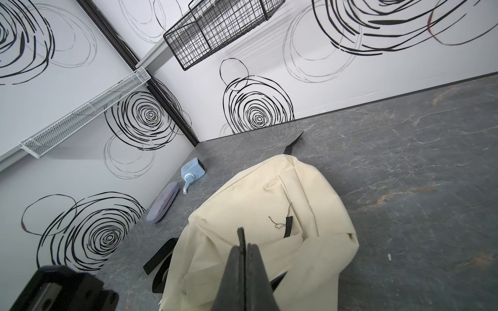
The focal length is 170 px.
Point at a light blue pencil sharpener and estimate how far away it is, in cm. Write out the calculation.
Location: (192, 170)
Endpoints: (181, 167), (196, 181)
Span in the image = sqrt((196 - 181)^2 + (181 - 167)^2) = 21 px
Actual span ≈ 7.5 cm
Depth = focal length * actual span / span in the image = 170 * 7.5 / 21 = 60.7 cm
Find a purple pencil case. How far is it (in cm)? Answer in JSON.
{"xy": [163, 202], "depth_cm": 61.1}
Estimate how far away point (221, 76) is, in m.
0.69
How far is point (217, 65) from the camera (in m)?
0.66
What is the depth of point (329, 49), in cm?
48.0
